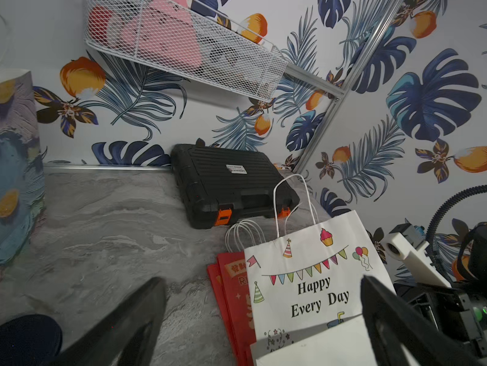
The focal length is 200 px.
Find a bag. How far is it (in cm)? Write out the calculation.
Location: (306, 270)
Edges: (251, 295), (373, 244)
Apparent size = √((373 - 251)² + (295 - 244)²) = 132 px
Actual size ≈ 19.6 cm
Depth = focal length · actual size / apparent size = 200 · 19.6 / 132 = 29.7 cm
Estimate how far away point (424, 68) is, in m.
0.67
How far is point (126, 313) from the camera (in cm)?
7.2
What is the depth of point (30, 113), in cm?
27.6
